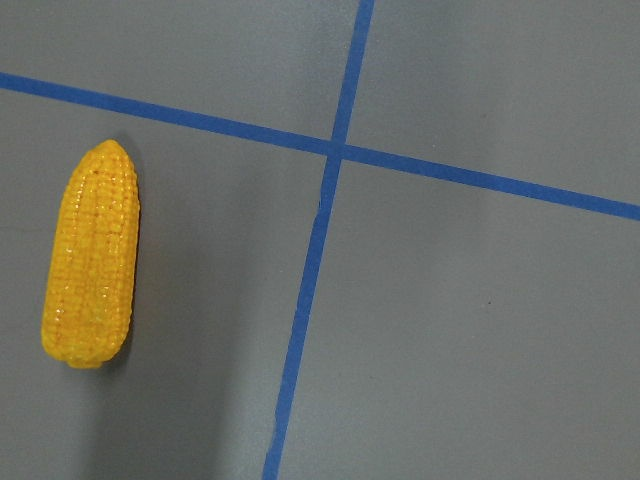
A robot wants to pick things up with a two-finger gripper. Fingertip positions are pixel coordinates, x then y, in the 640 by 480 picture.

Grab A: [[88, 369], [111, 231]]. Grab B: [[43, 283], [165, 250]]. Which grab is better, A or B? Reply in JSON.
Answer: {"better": "B", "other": "finger_hits_object"}

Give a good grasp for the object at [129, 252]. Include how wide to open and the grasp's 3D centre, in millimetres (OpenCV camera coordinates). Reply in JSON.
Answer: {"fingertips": [[45, 244], [167, 259]], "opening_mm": 77, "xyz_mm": [-136, 9, 293]}

